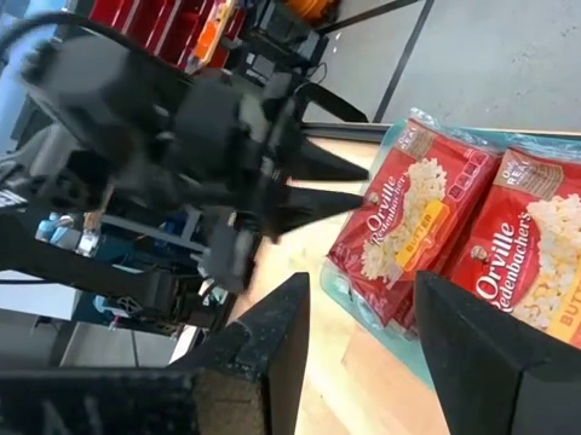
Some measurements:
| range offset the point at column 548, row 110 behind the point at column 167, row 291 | 0.55 m. |
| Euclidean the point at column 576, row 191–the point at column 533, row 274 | 0.06 m. |
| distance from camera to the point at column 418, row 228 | 0.31 m. |
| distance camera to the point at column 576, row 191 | 0.22 m. |
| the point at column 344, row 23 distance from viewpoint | 2.74 m. |
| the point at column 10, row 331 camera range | 4.61 m. |
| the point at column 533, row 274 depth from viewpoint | 0.23 m. |
